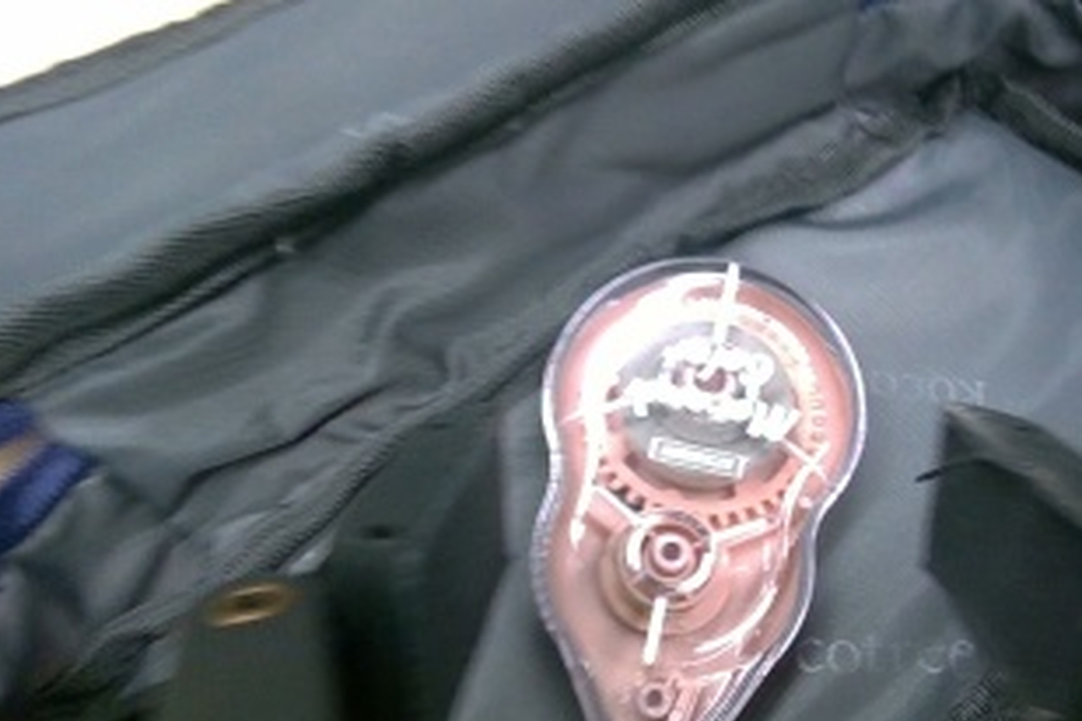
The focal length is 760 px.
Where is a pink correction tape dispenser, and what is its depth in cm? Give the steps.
Location: (702, 414)
Edges: (538, 541), (814, 558)
Size in pixels = √((814 - 538)² + (558 - 541)²) = 277 px
Actual size ≈ 4.2 cm
Depth = focal length · actual size / size in pixels = 760 · 4.2 / 277 = 11.5 cm
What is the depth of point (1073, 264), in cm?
14.7
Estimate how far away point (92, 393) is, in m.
0.108
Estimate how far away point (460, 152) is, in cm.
11.9
